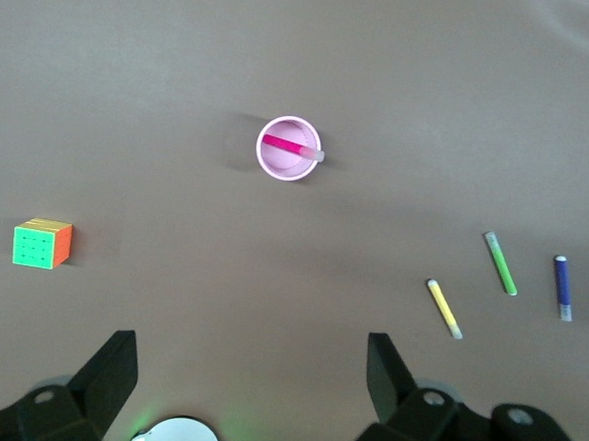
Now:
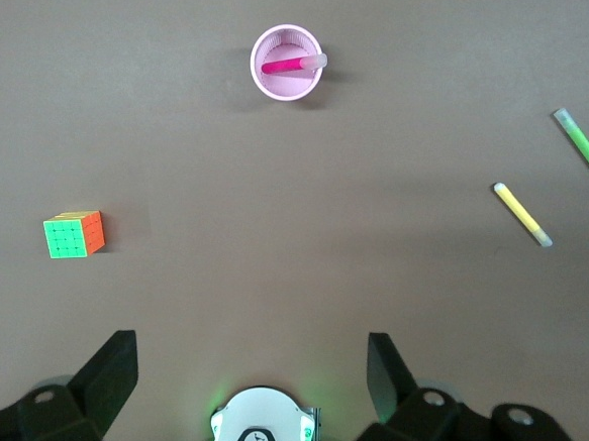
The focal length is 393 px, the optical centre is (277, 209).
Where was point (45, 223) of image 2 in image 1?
[17, 229]
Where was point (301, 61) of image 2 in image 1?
[301, 149]
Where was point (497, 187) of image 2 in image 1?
[430, 282]
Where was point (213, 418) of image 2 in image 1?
[134, 440]
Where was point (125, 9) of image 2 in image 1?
[150, 50]
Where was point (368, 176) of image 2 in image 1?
[329, 250]
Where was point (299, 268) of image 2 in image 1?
[250, 317]
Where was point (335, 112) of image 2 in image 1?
[315, 190]
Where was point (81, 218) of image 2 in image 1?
[55, 231]
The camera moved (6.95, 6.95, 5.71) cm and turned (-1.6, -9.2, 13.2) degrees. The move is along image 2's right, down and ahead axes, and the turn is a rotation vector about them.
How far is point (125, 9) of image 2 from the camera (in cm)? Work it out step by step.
Same point in image 1: (150, 50)
Lens distortion: small
Without the rotation = (150, 50) rotated by (1.6, 9.2, -13.2) degrees = (183, 70)
Shift in y = 70 - 9 = 61 px
Pixels from centre = 70 - 209 = -139 px
Depth = (focal length · move down - pixels from centre · move ahead) / shift = (393 · 6.95 - (-139) · 5.71) / 61 = (2731.35 - (-793.69)) / 61 = 3525.04 / 61 = 57.8 cm
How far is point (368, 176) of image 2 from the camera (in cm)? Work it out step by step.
Same point in image 1: (329, 250)
Lens distortion: small
Without the rotation = (329, 250) rotated by (1.6, 9.2, -13.2) degrees = (402, 220)
Shift in y = 220 - 176 = 44 px
Pixels from centre = 220 - 209 = 11 px
Depth = (focal length · move down - pixels from centre · move ahead) / shift = (393 · 6.95 - 11 · 5.71) / 44 = (2731.35 - 62.81) / 44 = 2668.54 / 44 = 60.6 cm
